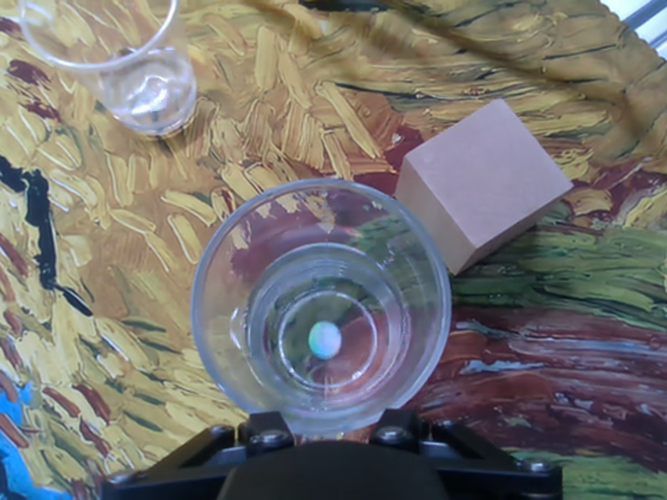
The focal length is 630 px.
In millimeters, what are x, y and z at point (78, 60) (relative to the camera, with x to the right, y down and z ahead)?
(-157, -117, 390)

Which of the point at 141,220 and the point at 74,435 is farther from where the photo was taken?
the point at 141,220

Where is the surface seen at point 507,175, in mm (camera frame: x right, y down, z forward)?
(85, -36, 304)

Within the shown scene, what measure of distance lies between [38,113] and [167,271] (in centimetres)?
13.0

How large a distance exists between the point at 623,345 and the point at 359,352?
0.478 feet

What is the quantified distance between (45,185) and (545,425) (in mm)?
310

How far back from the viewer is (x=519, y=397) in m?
0.332

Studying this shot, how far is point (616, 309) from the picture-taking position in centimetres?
34.5

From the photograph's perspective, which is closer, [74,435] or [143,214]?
[74,435]

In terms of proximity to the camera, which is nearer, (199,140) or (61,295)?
(61,295)

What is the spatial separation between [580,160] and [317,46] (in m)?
0.173

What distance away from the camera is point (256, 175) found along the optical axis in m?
0.368

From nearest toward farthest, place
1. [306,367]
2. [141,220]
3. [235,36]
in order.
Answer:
[306,367]
[141,220]
[235,36]

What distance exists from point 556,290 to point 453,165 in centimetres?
10.1

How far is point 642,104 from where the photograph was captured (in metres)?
0.376

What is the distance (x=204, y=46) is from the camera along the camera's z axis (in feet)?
1.285

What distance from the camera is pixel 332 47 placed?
1.277 feet

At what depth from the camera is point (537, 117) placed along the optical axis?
1.220ft

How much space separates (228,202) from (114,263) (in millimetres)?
72

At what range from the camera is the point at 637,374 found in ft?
1.098

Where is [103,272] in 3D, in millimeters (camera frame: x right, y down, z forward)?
(-129, 13, 354)

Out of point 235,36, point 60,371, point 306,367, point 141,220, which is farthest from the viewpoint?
point 235,36

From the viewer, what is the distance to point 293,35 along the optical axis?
39.0cm
